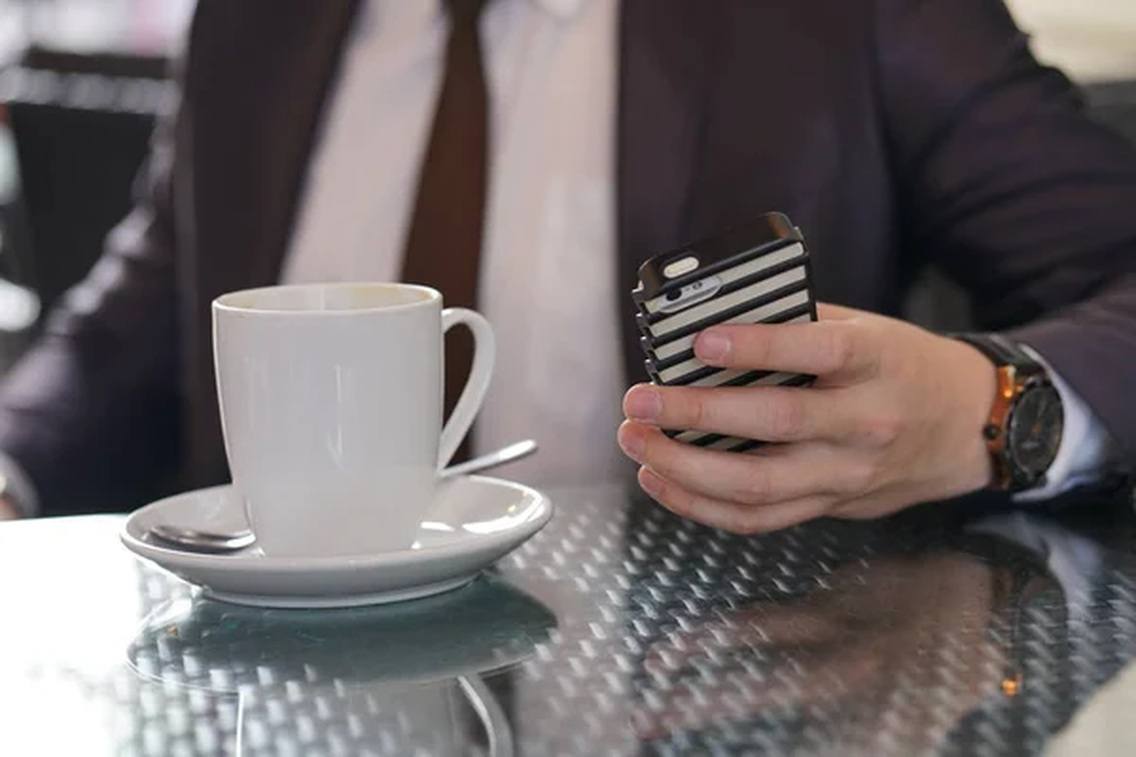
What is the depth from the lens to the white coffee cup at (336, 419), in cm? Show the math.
Opposite edges: (213, 362), (493, 362)
Actual span across the line of sight ≈ 10.6 cm
Span in pixels = 493 − 213 = 280 px
Focal length ≈ 2580 px
Depth = focal length × actual span / span in pixels = 2580 × 10.6 / 280 = 97.7 cm
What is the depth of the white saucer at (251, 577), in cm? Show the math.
Opposite edges: (120, 534), (552, 518)
Actual span across the line of sight ≈ 16.2 cm
Span in pixels = √((552 − 120)² + (534 − 518)²) = 432 px
Depth = focal length × actual span / span in pixels = 2580 × 16.2 / 432 = 96.8 cm
